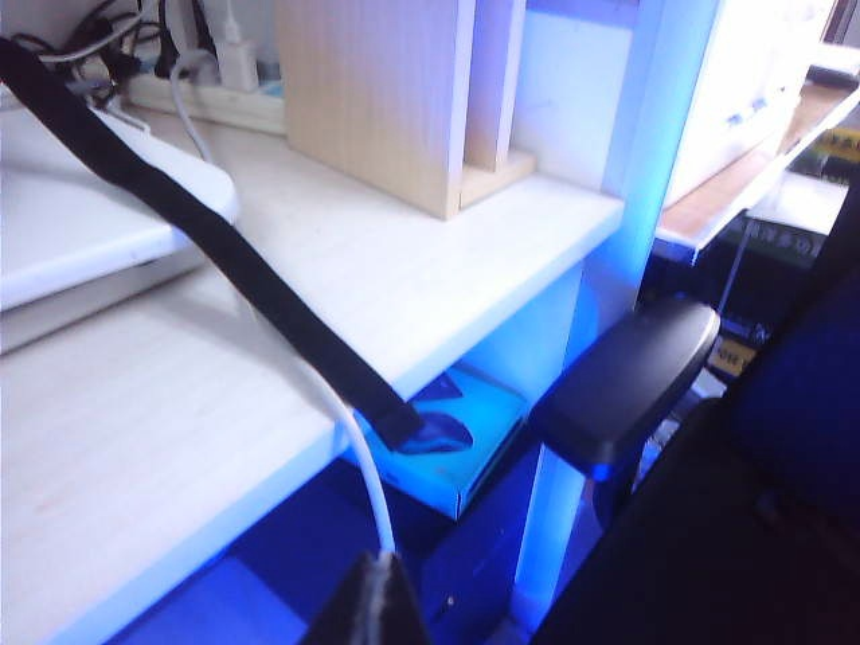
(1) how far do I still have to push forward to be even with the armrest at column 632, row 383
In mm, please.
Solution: 326 mm along the approach axis.
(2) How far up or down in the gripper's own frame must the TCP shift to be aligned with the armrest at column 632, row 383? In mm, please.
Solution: Move the gripper 189 mm down.
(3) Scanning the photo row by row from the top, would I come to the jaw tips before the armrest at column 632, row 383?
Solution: No.
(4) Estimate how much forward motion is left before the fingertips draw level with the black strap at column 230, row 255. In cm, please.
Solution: I'd say 24.6 cm.
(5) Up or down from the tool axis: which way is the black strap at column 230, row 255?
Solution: It's down.
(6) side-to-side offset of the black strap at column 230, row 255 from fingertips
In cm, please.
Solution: Roughly 10.9 cm to the left.
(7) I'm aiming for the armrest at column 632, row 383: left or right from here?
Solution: Right, I think.
